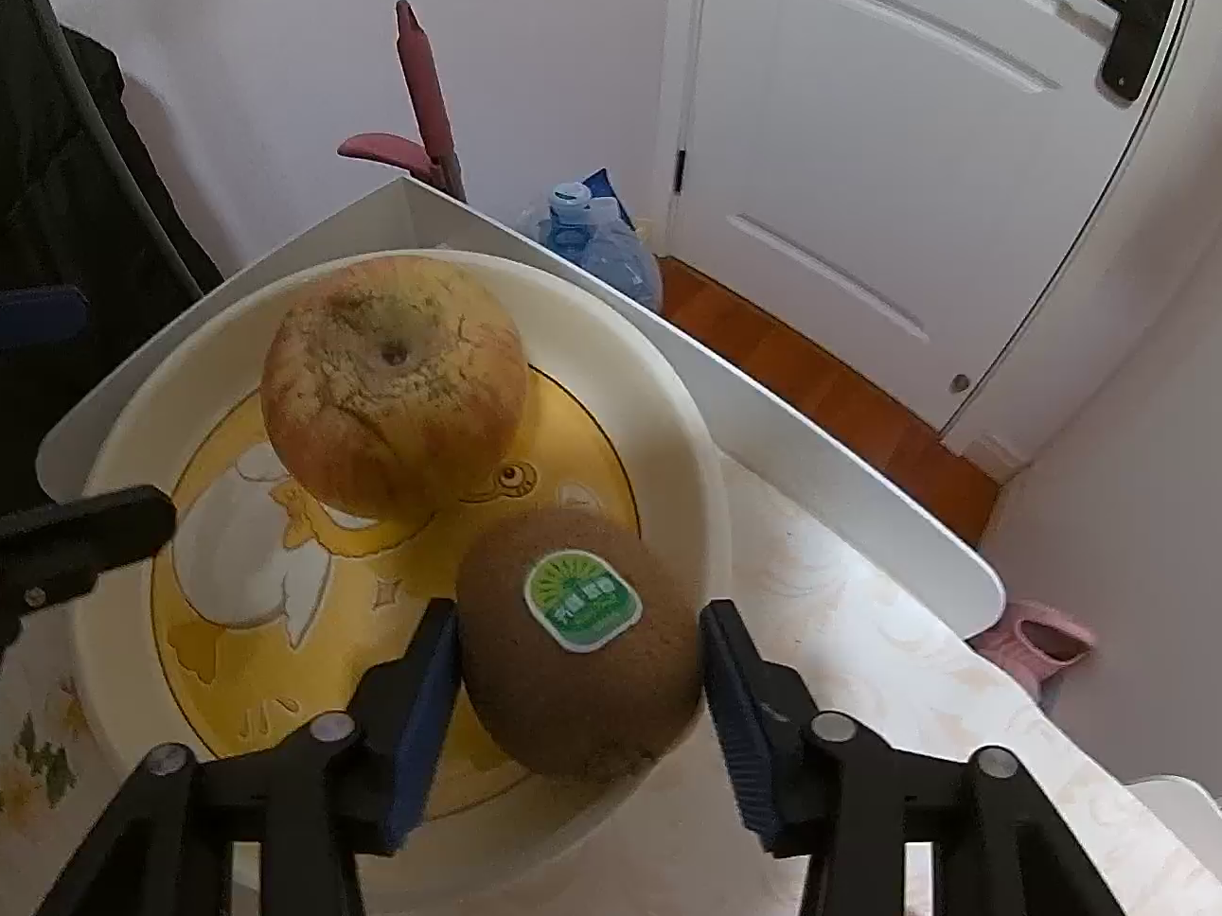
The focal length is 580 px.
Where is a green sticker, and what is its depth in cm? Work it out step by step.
Location: (576, 596)
Edges: (545, 629), (612, 568)
Apparent span = √((612 - 545)² + (629 - 568)²) = 91 px
Real span ≈ 1.6 cm
Depth = focal length · real span / apparent span = 580 · 1.6 / 91 = 10.2 cm
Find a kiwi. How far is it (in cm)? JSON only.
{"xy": [593, 715], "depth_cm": 9.0}
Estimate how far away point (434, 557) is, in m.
0.17
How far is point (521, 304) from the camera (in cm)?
18.4
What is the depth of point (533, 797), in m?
0.12
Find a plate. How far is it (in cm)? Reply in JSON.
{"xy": [224, 642], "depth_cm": 14.9}
